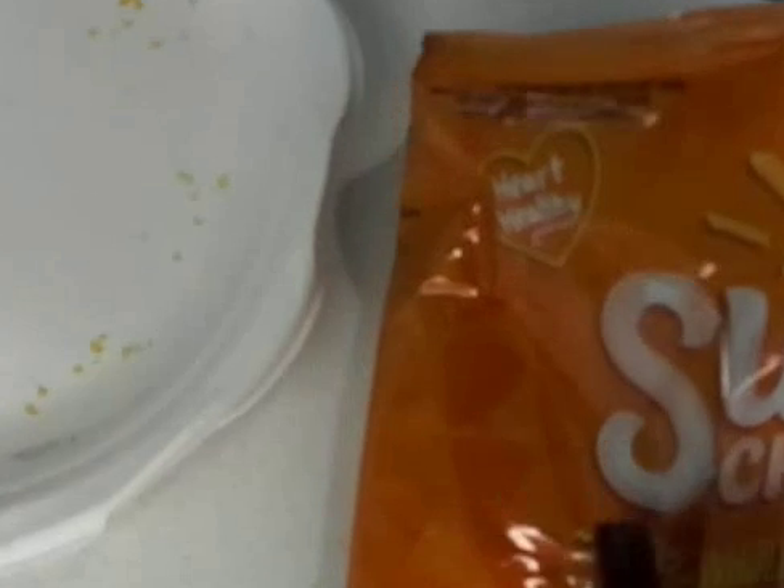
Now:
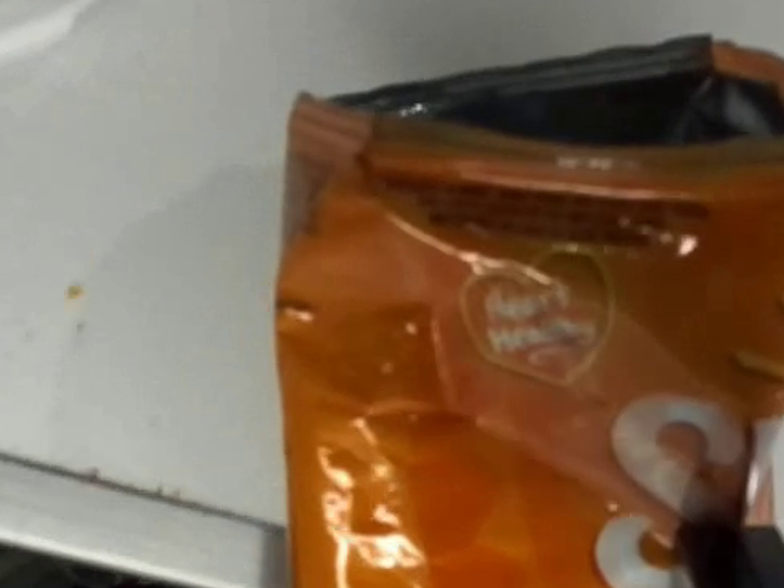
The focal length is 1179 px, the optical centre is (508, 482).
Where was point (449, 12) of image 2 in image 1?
hidden
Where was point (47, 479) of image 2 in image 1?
out of view
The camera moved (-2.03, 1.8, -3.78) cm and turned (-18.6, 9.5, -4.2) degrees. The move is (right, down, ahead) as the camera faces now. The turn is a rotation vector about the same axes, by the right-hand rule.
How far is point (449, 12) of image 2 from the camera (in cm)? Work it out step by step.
Match in image 1: hidden, so can't triangulate
Depth by eye: about 24.1 cm
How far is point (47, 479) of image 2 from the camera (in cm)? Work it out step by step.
Match in image 1: out of view, so can't triangulate
Depth by eye: about 24.5 cm
